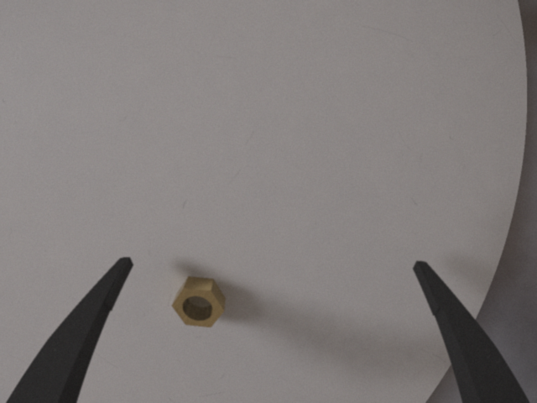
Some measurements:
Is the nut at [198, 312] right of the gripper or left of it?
The nut at [198, 312]? left.
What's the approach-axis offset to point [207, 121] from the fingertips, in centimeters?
Something like 3.1 cm.
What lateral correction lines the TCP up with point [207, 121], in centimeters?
It comes to 2.5 cm to the left.
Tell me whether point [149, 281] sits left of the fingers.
Yes.
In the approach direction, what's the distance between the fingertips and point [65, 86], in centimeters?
3.2 cm in the pointing direction.
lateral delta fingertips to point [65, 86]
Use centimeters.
About 9.0 cm to the left.
